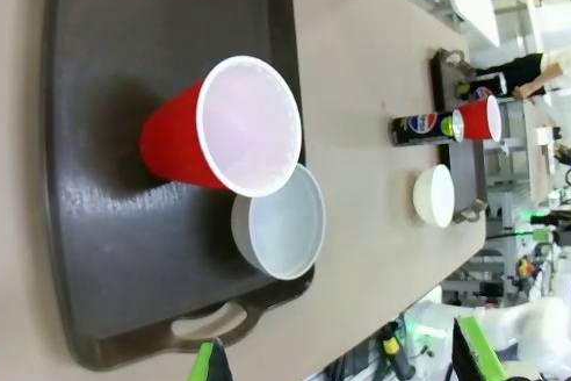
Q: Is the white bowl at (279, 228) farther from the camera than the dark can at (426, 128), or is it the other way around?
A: dark can
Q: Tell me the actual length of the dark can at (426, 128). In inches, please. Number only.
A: 5.0
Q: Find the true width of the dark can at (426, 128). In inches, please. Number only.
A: 1.9
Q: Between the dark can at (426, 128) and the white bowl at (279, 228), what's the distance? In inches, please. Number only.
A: 13.2
